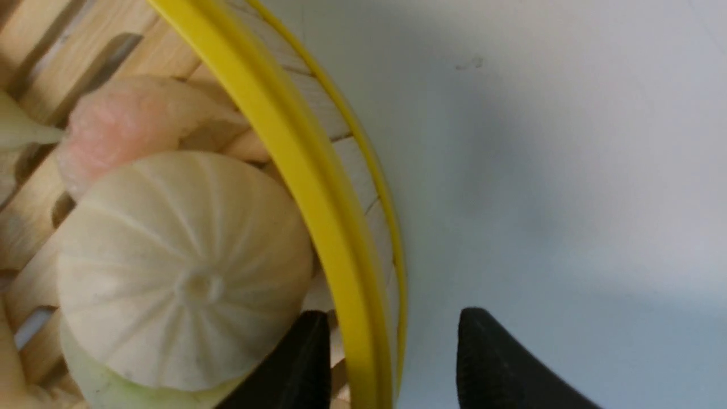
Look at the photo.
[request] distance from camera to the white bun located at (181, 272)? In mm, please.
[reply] I'd estimate 91 millimetres.
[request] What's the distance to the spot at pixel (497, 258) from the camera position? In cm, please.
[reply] The depth is 14.8 centimetres.
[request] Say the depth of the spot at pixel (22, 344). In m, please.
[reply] 0.143 metres from the camera.
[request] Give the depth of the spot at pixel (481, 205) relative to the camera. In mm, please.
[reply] Its depth is about 146 millimetres.
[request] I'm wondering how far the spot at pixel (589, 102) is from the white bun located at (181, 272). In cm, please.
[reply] 10.9 centimetres or so.
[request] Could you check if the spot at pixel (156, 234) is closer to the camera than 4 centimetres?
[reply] nope
